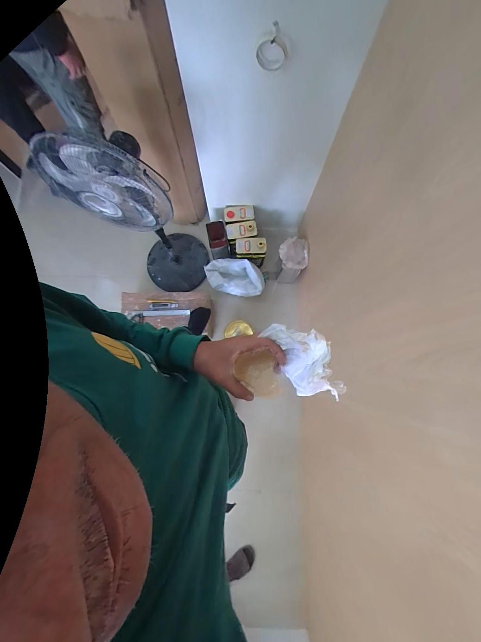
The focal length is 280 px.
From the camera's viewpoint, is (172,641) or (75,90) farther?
(75,90)

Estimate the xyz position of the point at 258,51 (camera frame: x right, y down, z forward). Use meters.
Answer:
(0.053, -0.775, 0.820)

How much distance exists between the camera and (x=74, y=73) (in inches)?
52.15

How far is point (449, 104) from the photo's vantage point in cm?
82.1

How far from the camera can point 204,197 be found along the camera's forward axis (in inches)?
68.02

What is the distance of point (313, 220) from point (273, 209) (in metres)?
0.360

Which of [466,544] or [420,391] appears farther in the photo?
[420,391]

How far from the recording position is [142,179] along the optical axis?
2.825ft

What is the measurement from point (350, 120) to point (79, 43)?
972 mm

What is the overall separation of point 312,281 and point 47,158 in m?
1.300

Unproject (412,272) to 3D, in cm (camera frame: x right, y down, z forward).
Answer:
(37.2, -10.4, 61.7)

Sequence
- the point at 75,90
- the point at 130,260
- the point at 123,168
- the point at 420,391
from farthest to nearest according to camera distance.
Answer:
the point at 130,260 → the point at 75,90 → the point at 123,168 → the point at 420,391

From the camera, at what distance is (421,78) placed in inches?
30.60

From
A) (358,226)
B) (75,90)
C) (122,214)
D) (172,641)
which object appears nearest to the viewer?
(172,641)

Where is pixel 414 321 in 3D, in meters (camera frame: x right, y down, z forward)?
(0.358, 0.001, 0.584)

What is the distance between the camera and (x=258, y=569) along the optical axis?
1.392 m

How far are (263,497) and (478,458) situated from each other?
1422 millimetres

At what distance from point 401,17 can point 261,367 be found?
2.872ft

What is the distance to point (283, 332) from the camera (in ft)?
1.386

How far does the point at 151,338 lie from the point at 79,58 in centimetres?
152.6

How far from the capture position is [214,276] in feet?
5.583

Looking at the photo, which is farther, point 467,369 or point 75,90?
point 75,90

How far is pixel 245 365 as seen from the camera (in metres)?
0.467
